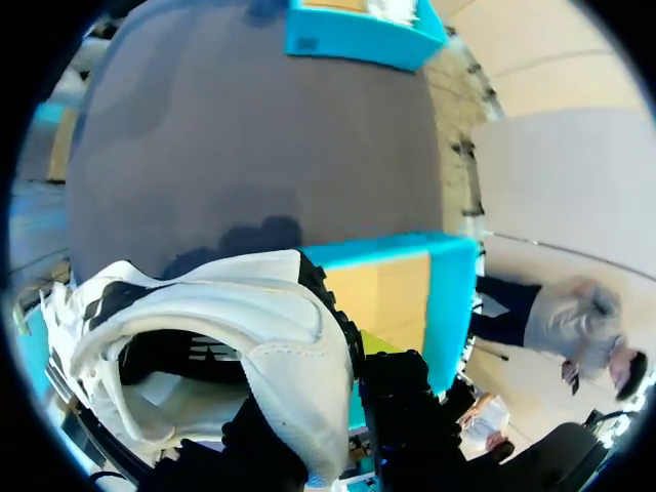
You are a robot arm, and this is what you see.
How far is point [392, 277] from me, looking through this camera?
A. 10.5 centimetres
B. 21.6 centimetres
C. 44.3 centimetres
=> C. 44.3 centimetres
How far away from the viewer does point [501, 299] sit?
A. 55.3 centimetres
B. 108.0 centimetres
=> B. 108.0 centimetres
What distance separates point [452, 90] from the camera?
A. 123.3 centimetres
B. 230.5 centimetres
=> A. 123.3 centimetres
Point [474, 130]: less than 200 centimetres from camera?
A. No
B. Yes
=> B. Yes
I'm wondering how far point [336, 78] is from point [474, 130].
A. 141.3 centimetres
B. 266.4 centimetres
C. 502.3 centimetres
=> A. 141.3 centimetres
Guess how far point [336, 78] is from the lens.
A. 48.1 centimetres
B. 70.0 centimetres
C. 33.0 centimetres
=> C. 33.0 centimetres
